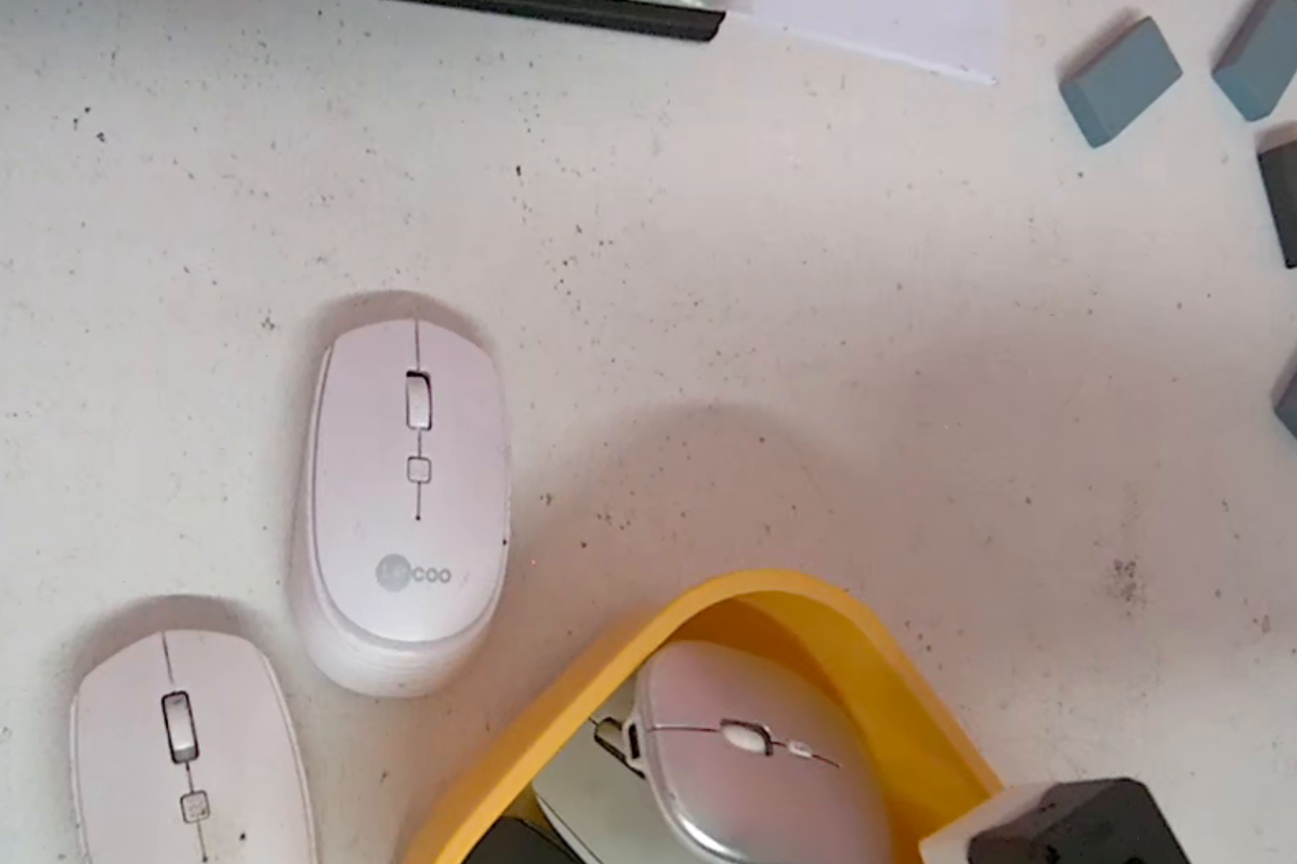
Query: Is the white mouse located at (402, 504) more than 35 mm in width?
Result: Yes
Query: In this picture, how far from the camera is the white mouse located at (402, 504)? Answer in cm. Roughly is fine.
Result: 30 cm
